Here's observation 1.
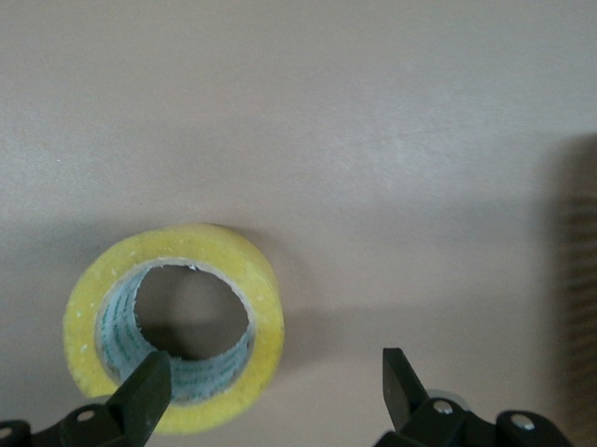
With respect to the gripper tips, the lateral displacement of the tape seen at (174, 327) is 7.0 cm to the left.
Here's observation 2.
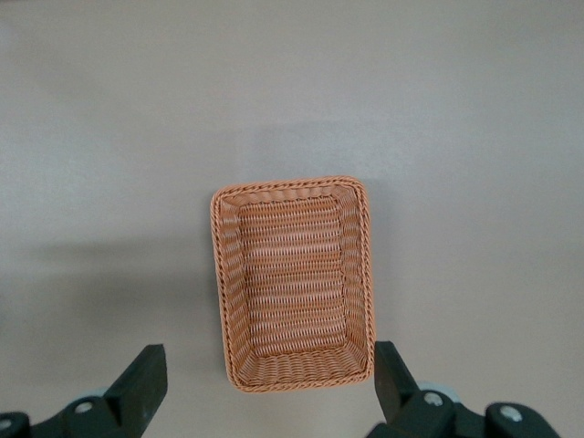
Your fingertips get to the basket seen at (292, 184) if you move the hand 1.2 cm to the right, 7.0 cm up and 39.3 cm forward.
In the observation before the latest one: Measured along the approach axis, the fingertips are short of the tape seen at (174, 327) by 6.6 cm.
